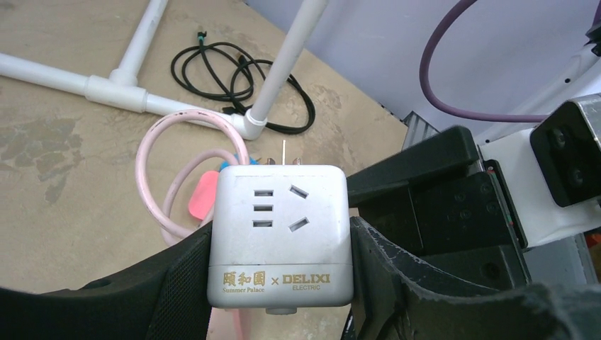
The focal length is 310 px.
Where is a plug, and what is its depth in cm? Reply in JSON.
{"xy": [281, 261], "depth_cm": 11.3}
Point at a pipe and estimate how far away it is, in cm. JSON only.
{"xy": [124, 74], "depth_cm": 40.7}
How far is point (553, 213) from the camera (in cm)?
14.9
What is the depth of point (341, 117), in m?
0.634
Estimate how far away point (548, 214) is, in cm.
15.0
